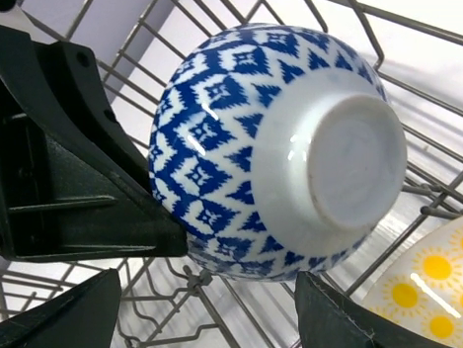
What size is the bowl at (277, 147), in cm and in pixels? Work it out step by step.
Real size ≈ 9.2 cm
Edge pixels: (150, 152), (405, 152)
Size in pixels = 405 - 150 = 255 px
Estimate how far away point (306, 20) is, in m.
0.401
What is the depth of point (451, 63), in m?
0.298
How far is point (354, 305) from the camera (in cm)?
10.3
